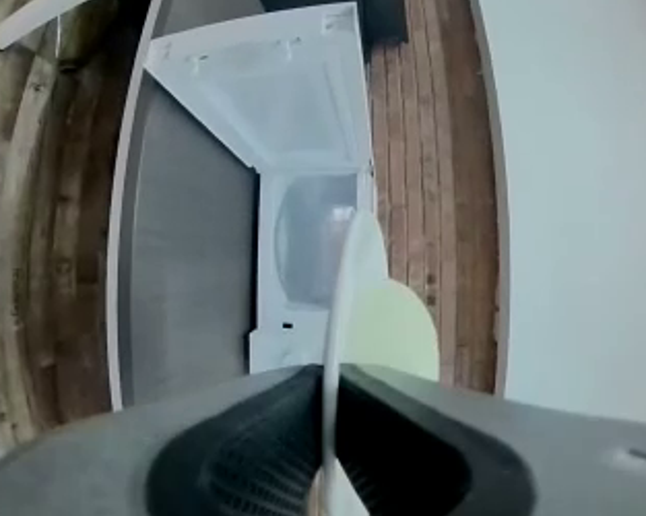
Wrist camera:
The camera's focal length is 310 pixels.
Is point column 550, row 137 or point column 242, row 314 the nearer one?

Point column 242, row 314.

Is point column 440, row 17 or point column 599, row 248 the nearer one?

Point column 599, row 248.

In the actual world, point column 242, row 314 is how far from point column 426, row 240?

706 millimeters.

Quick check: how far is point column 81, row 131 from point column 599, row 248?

1826 millimeters.

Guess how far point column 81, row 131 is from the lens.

892 millimeters.

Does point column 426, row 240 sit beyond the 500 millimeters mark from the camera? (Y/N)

Y.

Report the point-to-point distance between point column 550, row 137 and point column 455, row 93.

390 millimeters.

